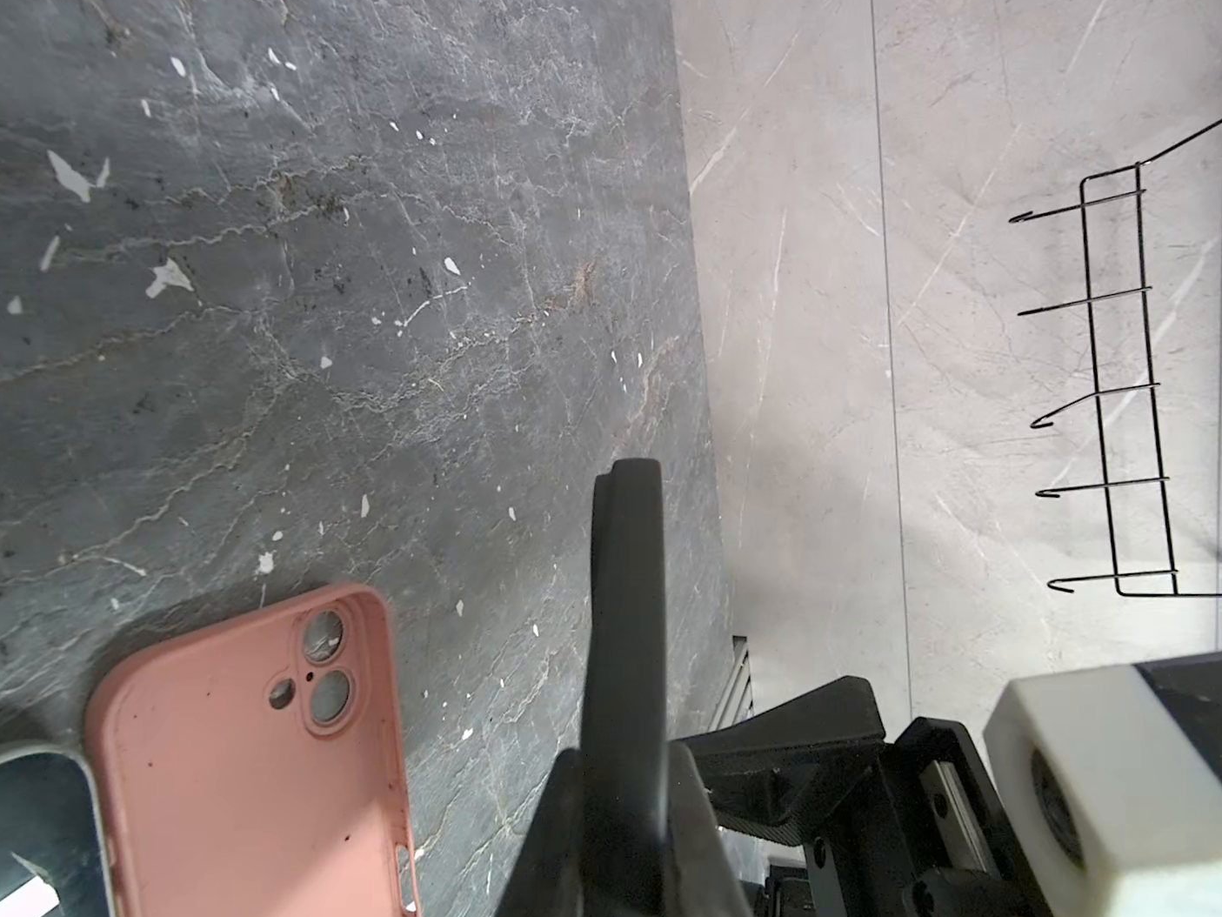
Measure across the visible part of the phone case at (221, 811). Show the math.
Physical size ~ 8.3 cm
Endpoints: (106, 823), (406, 792)
Apparent size = sqrt((406 - 106)**2 + (823 - 792)**2) = 302 px
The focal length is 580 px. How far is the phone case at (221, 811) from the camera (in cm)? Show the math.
Distance = focal length * physical size / apparent size = 580 * 8.3 / 302 = 15.9 cm
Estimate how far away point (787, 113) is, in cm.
58.4
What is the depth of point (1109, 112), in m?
0.487
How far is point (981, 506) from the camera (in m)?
0.570
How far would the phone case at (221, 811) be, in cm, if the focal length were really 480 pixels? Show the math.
Distance = focal length * physical size / apparent size = 480 * 8.3 / 302 = 13.2 cm
